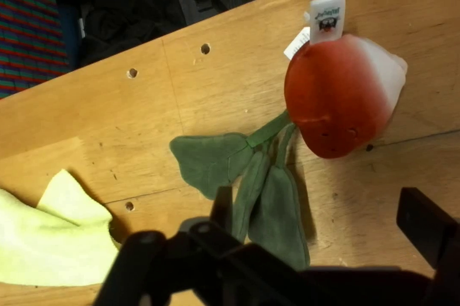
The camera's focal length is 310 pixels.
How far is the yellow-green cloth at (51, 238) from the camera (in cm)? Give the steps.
Physical span ≈ 11.3 cm
Endpoints: (51, 179), (51, 286)
Apparent span = 286 − 179 = 107 px
Depth = focal length × physical span / apparent span = 310 × 11.3 / 107 = 32.7 cm
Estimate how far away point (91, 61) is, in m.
1.28
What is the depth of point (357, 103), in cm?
18.1
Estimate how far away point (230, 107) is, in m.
0.28
